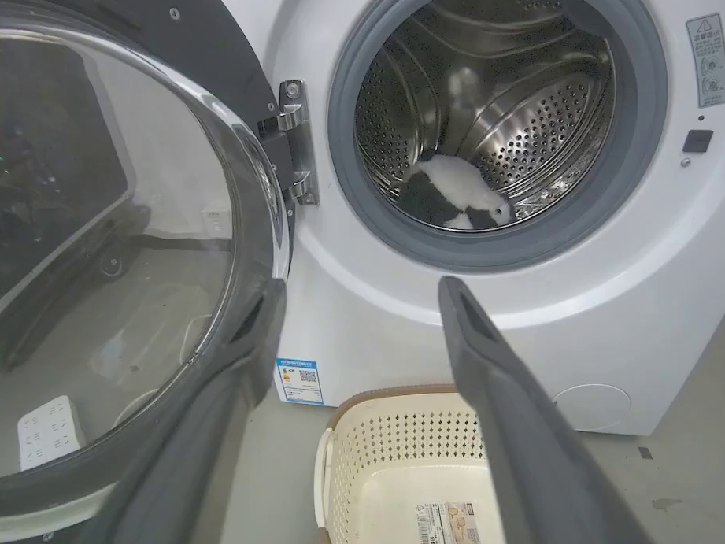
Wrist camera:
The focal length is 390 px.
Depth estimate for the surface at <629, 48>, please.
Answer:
33.1 centimetres or so.
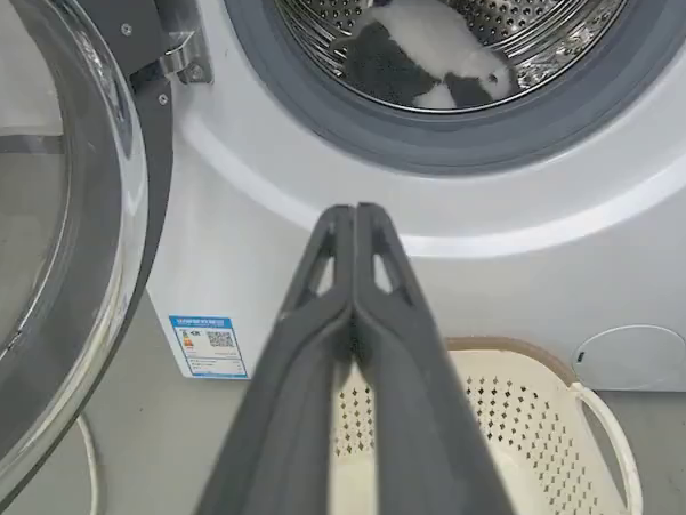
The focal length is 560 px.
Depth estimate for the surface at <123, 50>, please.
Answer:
34.4 centimetres or so.
